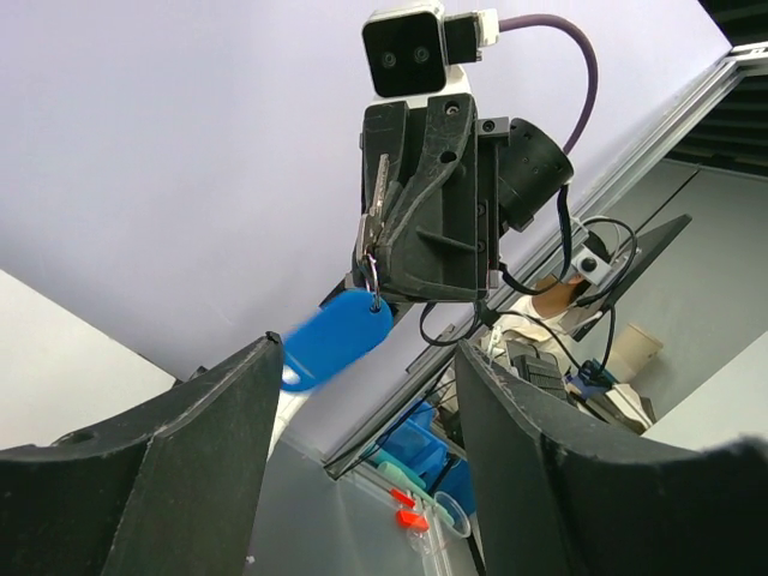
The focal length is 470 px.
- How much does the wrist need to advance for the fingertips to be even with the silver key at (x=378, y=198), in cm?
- 6.5 centimetres
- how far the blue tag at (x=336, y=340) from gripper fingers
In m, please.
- 0.010 metres
